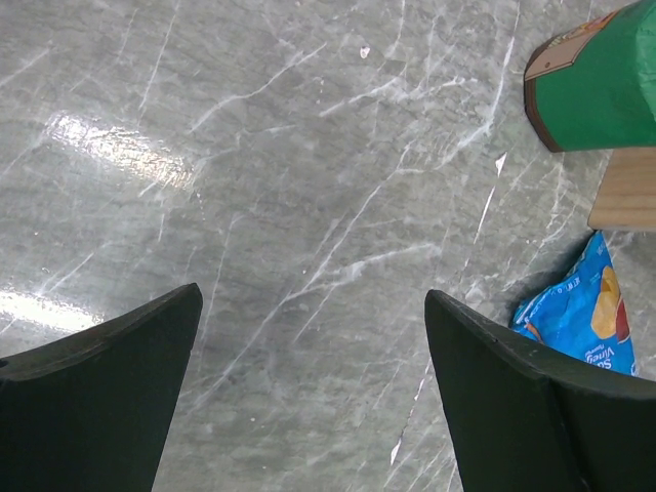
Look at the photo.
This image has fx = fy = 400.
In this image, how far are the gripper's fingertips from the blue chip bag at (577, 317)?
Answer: ~0.365 meters
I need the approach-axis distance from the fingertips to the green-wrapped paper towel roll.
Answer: ~0.250 meters
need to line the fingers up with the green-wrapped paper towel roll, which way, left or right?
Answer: right
